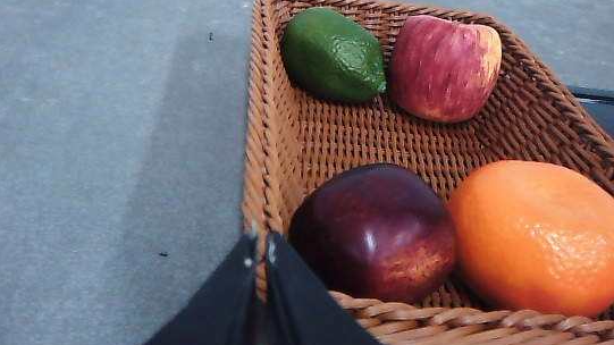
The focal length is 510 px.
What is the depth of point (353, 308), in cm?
16.6
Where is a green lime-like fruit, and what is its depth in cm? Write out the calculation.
Location: (331, 56)
Opposite edges: (285, 31), (384, 86)
Size in the image = sqrt((384 - 285)^2 + (86 - 31)^2) = 113 px
Actual size ≈ 8.0 cm
Depth = focal length * actual size / size in the image = 510 * 8.0 / 113 = 36.1 cm
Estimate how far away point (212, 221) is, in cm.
28.2
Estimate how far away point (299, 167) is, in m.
0.31
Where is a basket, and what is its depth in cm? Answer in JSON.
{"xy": [303, 139], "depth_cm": 33.3}
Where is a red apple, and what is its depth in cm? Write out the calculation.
Location: (445, 65)
Opposite edges: (435, 121), (451, 22)
Size in the image = sqrt((451 - 435)^2 + (121 - 22)^2) = 100 px
Actual size ≈ 6.5 cm
Depth = focal length * actual size / size in the image = 510 * 6.5 / 100 = 33.1 cm
